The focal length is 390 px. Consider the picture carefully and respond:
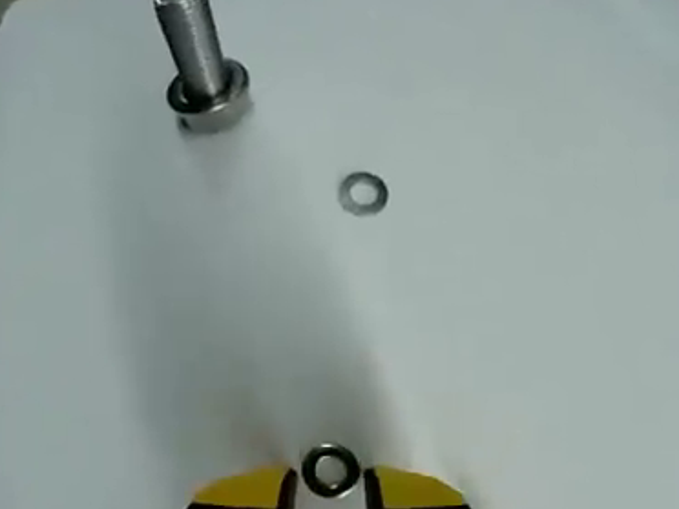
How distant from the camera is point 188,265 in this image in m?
0.139

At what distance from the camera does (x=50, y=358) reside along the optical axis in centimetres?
12.2

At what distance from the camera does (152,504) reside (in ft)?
0.348

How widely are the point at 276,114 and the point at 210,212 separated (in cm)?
5.6

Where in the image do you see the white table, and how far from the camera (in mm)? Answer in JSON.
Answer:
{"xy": [579, 228], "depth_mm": 154}

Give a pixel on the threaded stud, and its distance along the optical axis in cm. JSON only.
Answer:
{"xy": [194, 48], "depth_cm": 12.4}

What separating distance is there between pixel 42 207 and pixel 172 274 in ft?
0.285

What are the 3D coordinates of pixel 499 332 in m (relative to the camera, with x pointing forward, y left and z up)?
(0.135, -0.061, -0.028)

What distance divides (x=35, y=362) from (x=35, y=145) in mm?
123

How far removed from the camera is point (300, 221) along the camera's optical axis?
0.482 ft

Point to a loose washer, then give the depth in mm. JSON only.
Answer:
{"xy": [362, 196], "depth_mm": 152}

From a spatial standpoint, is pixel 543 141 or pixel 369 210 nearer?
pixel 369 210

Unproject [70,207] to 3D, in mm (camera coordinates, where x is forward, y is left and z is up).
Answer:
(147, 123, 26)

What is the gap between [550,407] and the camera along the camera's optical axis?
4.94 inches

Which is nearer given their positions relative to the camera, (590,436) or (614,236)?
(590,436)

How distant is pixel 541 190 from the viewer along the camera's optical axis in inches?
6.26

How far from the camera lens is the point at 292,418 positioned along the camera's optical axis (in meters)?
0.121

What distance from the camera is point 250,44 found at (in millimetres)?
184

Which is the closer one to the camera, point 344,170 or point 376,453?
point 376,453

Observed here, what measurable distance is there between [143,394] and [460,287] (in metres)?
0.125
